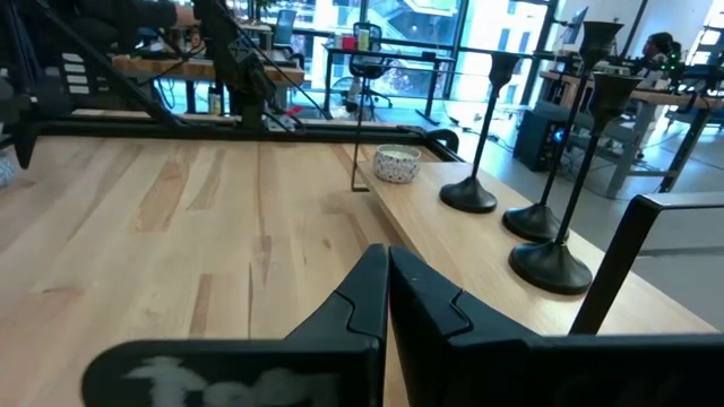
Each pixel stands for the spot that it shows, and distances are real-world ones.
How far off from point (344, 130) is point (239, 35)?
0.279 metres

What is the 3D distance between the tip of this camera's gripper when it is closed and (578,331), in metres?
0.113

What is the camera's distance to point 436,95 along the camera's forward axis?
422.8 centimetres

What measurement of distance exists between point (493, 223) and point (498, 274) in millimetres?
97

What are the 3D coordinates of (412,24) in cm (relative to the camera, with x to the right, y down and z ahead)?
(54.5, -189.4, 386.5)

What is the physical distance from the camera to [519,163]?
3557 millimetres

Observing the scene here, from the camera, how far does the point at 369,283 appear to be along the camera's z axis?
0.261ft

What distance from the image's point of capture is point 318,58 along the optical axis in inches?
146.01

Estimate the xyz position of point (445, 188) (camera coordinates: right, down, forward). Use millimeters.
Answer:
(104, -19, 453)

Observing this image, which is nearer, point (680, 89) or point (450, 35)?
point (680, 89)

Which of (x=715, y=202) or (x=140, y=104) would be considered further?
(x=140, y=104)

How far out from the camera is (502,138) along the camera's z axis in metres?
4.134

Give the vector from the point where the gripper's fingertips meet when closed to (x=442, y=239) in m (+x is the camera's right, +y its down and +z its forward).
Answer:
(0.069, 0.016, 0.249)

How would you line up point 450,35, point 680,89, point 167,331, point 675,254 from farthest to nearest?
point 450,35, point 680,89, point 675,254, point 167,331

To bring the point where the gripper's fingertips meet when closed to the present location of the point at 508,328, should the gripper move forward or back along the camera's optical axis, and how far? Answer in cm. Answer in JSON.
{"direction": "back", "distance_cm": 4.9}

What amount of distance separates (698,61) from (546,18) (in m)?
1.535

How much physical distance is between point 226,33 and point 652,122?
3526 millimetres

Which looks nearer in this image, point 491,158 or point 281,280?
point 281,280

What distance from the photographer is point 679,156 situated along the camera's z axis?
3.005m

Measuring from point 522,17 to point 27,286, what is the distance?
476.9cm

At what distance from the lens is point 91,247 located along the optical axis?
363 mm

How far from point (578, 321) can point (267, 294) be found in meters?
0.247

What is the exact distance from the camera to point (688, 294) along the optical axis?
183.7cm

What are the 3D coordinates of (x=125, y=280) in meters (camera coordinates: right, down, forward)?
(-0.210, 0.069, 0.326)

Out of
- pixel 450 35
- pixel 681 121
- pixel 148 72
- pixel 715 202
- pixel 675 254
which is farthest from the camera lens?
pixel 450 35

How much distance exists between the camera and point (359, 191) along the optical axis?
554 millimetres

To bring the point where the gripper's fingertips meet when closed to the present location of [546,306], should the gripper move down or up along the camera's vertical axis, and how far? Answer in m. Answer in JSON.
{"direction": "down", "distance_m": 0.062}
